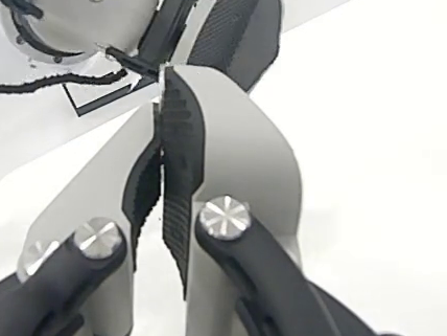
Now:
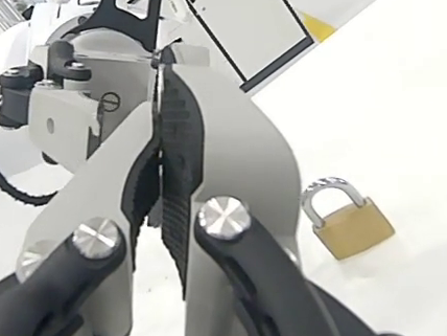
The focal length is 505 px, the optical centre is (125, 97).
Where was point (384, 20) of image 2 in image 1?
[303, 44]
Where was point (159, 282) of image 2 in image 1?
hidden
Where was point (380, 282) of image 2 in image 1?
hidden
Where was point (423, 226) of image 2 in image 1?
[324, 232]
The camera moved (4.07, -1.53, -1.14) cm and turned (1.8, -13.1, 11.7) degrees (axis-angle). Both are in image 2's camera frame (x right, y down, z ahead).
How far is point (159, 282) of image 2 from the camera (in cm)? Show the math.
Same point in image 1: hidden, so can't triangulate
Depth ≈ 47.9 cm
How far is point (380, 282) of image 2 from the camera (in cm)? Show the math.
Same point in image 1: hidden, so can't triangulate
Depth ≈ 30.5 cm
